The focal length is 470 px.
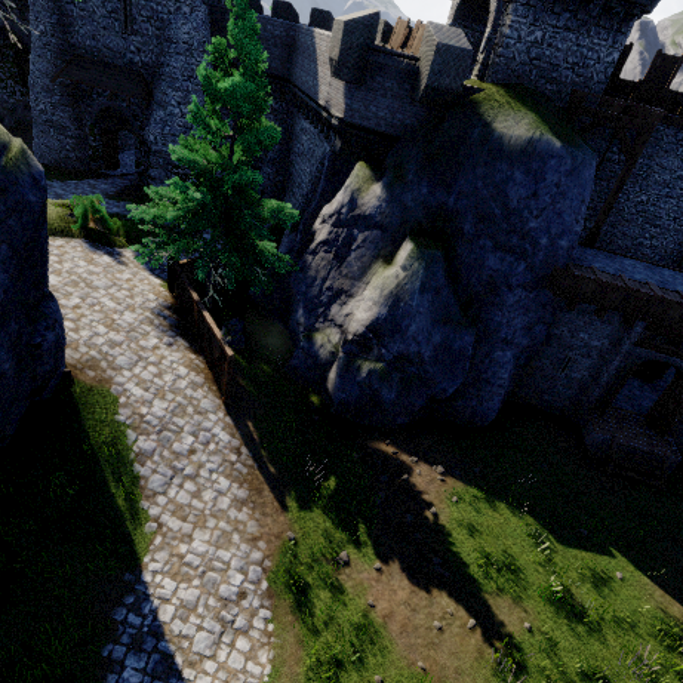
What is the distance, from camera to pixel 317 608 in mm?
11108

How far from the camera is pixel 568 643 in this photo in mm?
11499

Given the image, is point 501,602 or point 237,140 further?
point 237,140

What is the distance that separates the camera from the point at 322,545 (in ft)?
40.8

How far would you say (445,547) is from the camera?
1313 cm

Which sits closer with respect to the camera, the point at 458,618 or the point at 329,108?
the point at 458,618

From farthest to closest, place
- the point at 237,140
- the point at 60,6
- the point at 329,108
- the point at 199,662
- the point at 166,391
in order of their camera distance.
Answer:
the point at 60,6 > the point at 329,108 > the point at 237,140 > the point at 166,391 > the point at 199,662

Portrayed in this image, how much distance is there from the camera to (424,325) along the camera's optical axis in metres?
16.0

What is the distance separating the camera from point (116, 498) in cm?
1166

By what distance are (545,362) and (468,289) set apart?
15.3ft

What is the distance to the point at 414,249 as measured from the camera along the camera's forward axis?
15.9 meters

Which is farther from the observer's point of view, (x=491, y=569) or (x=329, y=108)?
(x=329, y=108)

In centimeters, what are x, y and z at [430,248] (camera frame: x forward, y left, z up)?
(1589, -294, 308)

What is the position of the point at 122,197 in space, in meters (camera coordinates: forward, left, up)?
(28.27, 13.11, 8.55)

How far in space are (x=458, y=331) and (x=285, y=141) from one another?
58.2ft

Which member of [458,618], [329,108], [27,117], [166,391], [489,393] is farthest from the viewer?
[27,117]

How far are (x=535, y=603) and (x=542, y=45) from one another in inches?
706

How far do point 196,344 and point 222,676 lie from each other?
976cm

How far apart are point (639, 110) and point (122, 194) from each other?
1049 inches

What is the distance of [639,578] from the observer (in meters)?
13.5

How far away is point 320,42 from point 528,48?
29.1 ft

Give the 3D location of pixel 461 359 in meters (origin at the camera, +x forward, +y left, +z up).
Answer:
(16.65, -4.18, -0.64)

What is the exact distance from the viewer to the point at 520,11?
1617 cm
